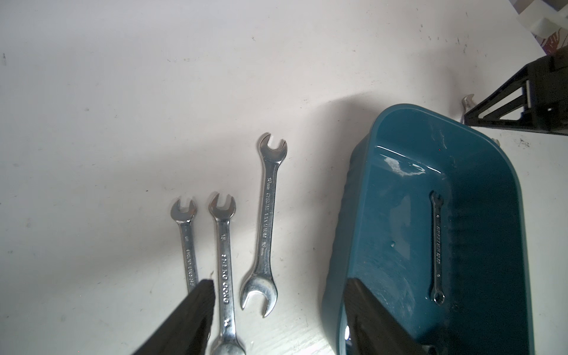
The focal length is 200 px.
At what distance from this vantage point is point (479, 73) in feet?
1.099

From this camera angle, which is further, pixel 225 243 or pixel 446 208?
pixel 446 208

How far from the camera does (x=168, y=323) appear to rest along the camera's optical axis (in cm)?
6.7

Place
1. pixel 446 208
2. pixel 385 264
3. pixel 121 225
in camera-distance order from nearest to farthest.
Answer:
1. pixel 121 225
2. pixel 385 264
3. pixel 446 208

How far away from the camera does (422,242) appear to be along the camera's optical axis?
0.775ft

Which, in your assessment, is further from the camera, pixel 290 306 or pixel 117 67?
pixel 117 67

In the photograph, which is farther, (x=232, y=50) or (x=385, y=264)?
(x=232, y=50)

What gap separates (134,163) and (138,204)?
40 mm

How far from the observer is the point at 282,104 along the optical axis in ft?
0.823

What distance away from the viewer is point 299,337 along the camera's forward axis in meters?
0.190

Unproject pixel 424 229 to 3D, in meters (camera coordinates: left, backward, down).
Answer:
(-0.174, -0.241, 0.063)

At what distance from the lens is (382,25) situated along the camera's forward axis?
32.1 cm

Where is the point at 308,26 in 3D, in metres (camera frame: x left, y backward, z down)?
(-0.039, -0.292, -0.203)

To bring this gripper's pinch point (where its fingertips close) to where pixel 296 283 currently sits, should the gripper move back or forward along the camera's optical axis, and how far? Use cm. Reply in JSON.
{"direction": "forward", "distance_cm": 10.6}

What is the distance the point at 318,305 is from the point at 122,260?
0.623 feet

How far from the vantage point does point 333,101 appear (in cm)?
26.6

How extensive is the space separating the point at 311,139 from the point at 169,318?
0.693 feet

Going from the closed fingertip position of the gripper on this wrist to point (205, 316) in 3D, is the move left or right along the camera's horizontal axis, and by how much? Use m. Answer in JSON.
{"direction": "left", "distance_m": 0.032}

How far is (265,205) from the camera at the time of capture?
0.215 metres

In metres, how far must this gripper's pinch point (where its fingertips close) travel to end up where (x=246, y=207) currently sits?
0.124

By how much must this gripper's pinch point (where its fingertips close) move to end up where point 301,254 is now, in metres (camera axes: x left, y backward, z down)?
(-0.021, -0.114, 0.029)

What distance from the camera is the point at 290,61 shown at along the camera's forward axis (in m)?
0.270

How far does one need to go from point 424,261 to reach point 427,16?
1.258 ft

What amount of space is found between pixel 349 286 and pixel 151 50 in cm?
30.3

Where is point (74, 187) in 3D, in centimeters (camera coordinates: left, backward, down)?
(19.7, -18.8, 1.2)

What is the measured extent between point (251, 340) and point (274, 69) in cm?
28.4

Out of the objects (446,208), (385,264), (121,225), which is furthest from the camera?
(446,208)
